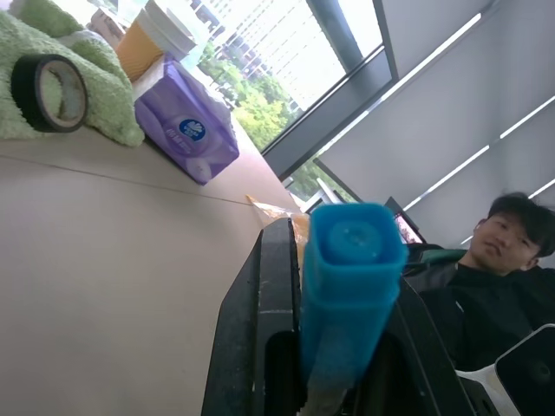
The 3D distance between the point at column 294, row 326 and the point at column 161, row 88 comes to 31.0 centimeters.
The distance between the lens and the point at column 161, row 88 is 31.7 centimeters.
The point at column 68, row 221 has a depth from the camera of 20.4 centimeters.
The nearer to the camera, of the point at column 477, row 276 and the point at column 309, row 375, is the point at column 309, row 375.
